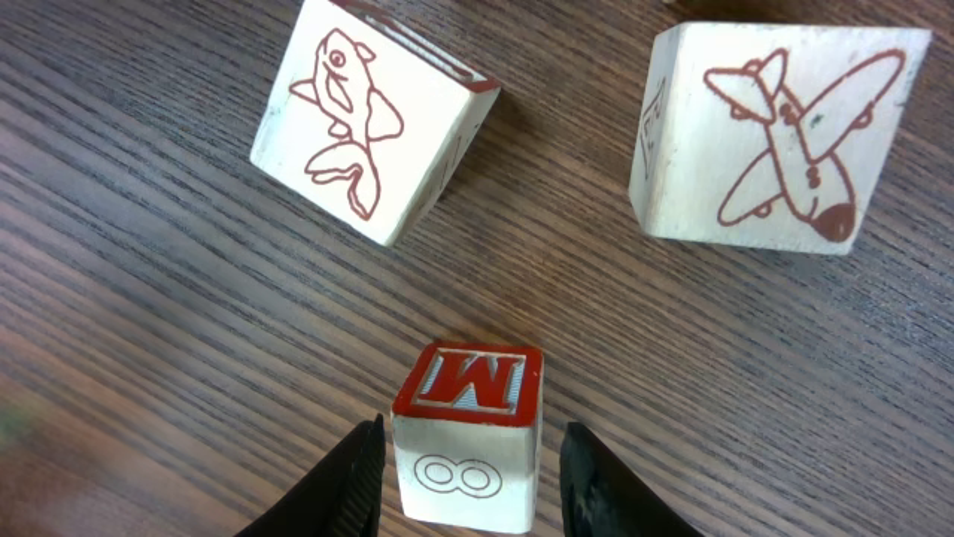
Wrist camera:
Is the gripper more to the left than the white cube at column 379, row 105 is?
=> No
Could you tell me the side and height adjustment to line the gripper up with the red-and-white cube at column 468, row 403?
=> Left by 0.1 centimeters; up by 0.3 centimeters
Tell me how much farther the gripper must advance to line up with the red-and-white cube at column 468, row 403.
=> Around 0.9 centimeters
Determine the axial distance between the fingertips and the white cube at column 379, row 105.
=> Around 0.6 centimeters
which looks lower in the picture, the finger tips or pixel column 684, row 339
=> The finger tips
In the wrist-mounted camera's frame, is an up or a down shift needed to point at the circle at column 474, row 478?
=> Down
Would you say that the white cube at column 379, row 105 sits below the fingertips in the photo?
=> No
